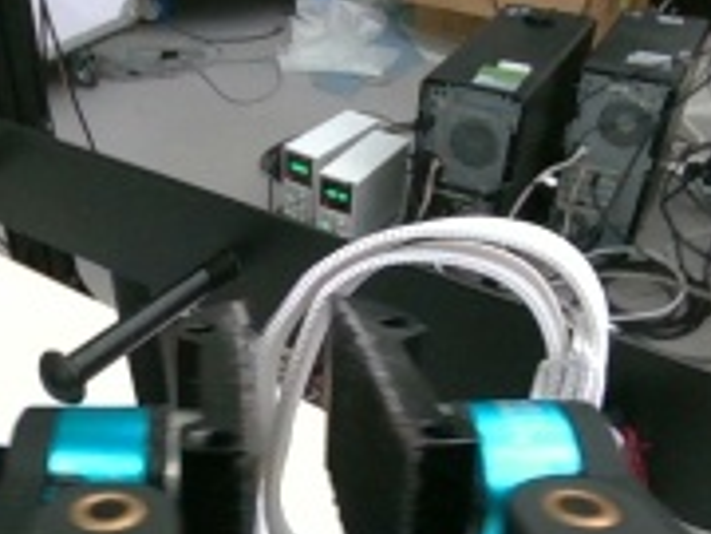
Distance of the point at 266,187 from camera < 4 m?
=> yes
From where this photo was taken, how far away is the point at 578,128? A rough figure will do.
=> 1.5 m
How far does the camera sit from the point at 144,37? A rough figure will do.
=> 2.5 m
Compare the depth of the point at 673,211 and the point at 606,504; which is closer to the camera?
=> the point at 606,504
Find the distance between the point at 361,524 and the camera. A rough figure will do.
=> 0.1 m
